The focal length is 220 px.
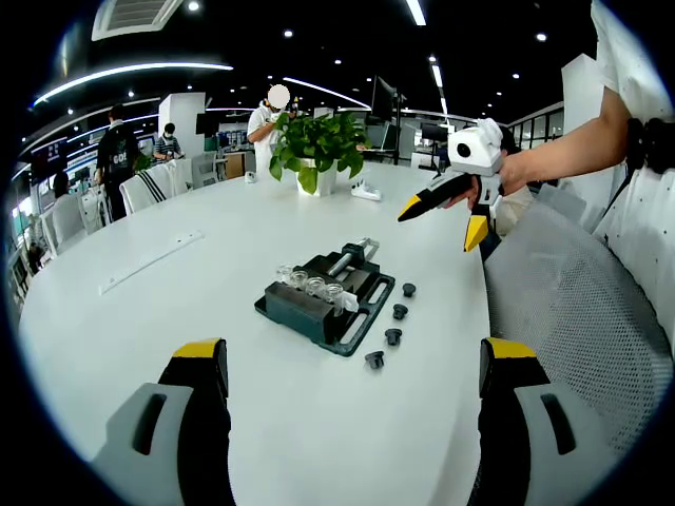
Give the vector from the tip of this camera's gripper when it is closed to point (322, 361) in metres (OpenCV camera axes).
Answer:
(-0.030, 0.054, 0.085)

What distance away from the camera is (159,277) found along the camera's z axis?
28.4cm

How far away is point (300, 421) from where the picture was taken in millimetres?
139

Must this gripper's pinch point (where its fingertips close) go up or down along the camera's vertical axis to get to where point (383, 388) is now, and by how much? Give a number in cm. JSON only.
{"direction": "down", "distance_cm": 7.0}

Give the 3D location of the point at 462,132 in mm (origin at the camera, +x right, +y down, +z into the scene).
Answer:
(162, -166, 259)

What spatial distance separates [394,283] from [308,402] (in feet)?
0.684

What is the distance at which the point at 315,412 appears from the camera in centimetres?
14.8

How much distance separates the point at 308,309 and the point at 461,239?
423mm

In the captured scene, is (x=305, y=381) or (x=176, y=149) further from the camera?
(x=176, y=149)

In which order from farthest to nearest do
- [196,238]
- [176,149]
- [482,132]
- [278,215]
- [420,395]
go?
[176,149] > [278,215] > [196,238] > [482,132] > [420,395]

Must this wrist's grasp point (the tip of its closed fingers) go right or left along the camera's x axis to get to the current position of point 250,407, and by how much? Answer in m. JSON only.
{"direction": "left", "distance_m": 0.089}

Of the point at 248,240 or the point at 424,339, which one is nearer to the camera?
the point at 424,339

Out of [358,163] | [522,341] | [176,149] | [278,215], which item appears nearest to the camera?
[522,341]

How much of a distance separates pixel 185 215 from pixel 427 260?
0.699 meters

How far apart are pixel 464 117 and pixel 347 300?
6.275m

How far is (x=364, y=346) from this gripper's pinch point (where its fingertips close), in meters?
0.114

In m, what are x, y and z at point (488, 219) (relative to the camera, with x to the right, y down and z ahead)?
(0.187, -0.038, 0.256)

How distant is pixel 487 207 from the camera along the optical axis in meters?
0.258

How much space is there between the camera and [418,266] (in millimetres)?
372

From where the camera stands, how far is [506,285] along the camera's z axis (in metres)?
0.291

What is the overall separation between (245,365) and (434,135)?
14.082ft

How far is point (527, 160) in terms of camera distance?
246mm

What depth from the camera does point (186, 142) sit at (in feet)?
12.449

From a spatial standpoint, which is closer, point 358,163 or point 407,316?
point 407,316

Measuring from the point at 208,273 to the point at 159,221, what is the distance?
442 mm

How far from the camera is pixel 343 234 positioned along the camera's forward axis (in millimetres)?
475

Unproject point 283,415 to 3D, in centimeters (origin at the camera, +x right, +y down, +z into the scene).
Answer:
(-5.5, 14.1, 14.2)
